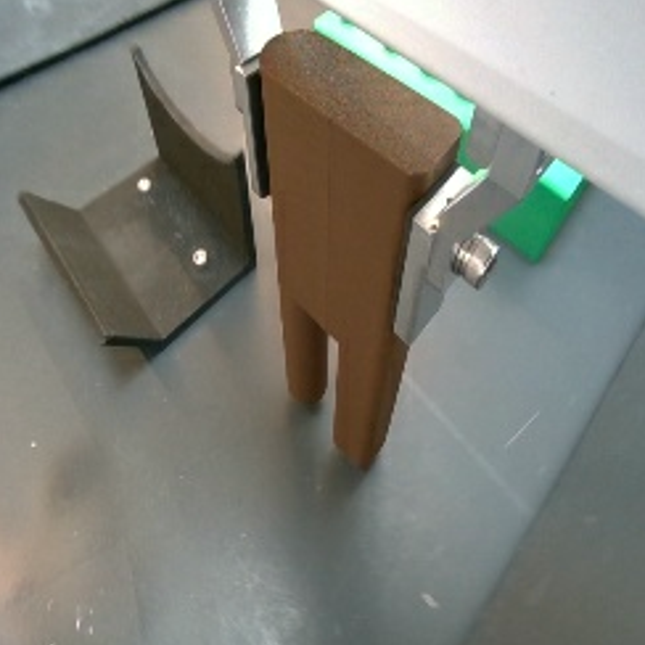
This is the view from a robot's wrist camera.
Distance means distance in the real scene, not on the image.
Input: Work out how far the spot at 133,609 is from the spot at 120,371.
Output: 4.1 in
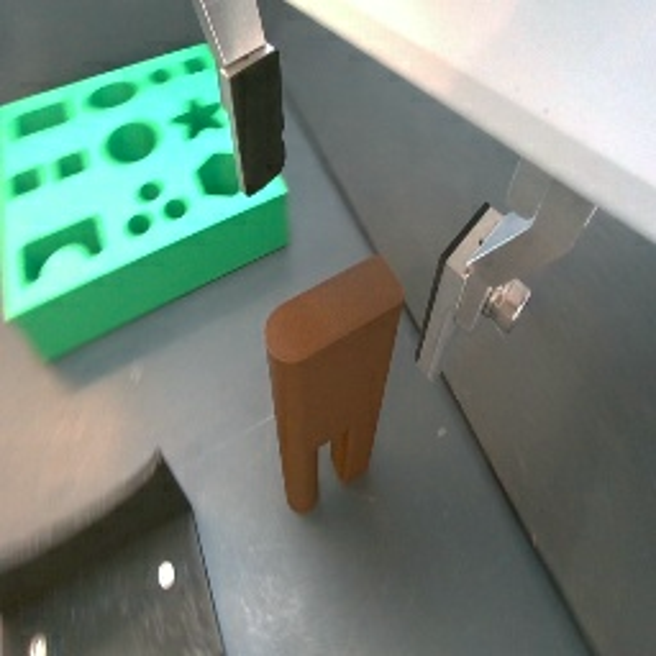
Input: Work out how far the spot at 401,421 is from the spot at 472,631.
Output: 4.5 in
